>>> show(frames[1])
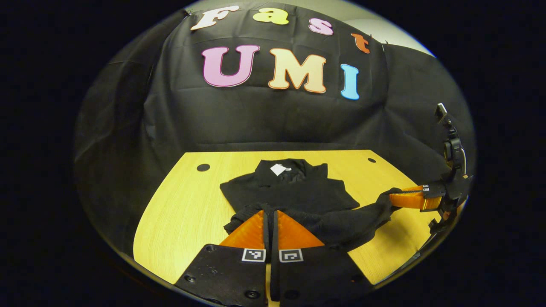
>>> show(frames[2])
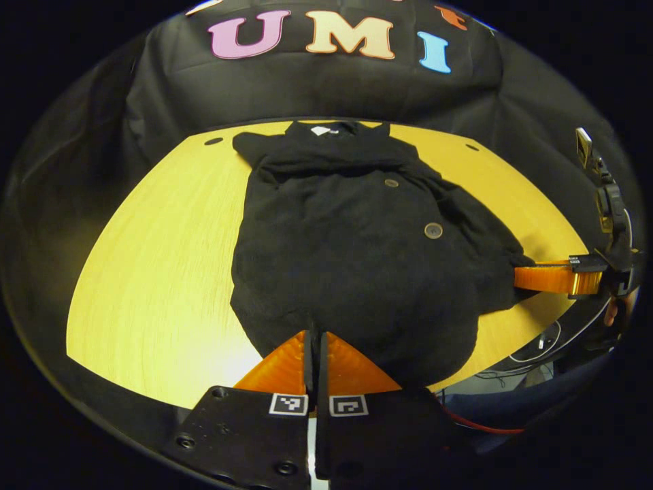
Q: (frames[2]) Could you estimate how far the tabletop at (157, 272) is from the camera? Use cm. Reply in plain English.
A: The z-distance from the camera to the tabletop at (157, 272) is 17.6 centimeters.
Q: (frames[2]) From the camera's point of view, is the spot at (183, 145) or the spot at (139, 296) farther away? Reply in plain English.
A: Of the spot at (139, 296) and the spot at (183, 145), the one farther from the camera is the spot at (183, 145).
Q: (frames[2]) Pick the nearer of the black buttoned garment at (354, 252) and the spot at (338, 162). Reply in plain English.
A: In the depth comparison of the black buttoned garment at (354, 252) and the spot at (338, 162), the closer one is the black buttoned garment at (354, 252).
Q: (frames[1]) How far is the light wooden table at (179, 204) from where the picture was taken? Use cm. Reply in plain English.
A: From the lens, the light wooden table at (179, 204) is about 25.0 centimeters away.
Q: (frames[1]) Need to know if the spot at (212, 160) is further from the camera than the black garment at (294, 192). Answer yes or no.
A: yes
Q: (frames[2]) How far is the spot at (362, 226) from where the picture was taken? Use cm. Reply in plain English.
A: The spot at (362, 226) lies at roughly 21.6 centimeters from the camera.
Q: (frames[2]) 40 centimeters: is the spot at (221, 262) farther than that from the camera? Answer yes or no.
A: no
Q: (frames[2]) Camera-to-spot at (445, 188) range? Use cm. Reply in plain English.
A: Looking through the camera, the spot at (445, 188) is about 24.6 centimeters away.
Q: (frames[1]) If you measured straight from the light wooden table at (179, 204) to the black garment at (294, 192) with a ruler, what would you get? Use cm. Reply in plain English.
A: The black garment at (294, 192) lies at a distance from the light wooden table at (179, 204) of about 29.6 centimeters.
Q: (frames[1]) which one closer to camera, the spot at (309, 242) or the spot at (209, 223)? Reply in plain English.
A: Between the spot at (309, 242) and the spot at (209, 223), the lens is nearest to the spot at (309, 242).
